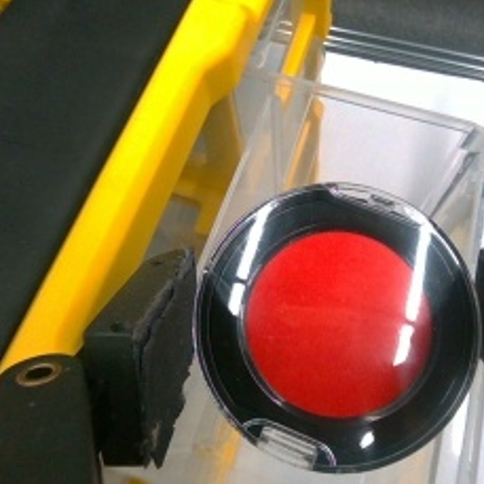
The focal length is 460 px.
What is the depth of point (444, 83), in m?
0.513
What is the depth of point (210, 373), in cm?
8.3
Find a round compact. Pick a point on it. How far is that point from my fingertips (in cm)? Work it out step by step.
Where the fingertips would meet: at (335, 282), depth ≈ 11.4 cm
Round compact: at (337, 326), depth ≈ 8.6 cm
Ahead = object depth - fingertip depth = 8.6 - 11.4 = -2.8 cm
Right of the fingertips ≈ -0.2 cm
Down from the fingertips ≈ 0.6 cm
Total distance = sqrt(ahead^2 + right^2 + down^2) = sqrt((-2.8)^2 + (-0.2)^2 + 0.6^2) = 2.9 cm
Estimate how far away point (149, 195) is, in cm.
11.2
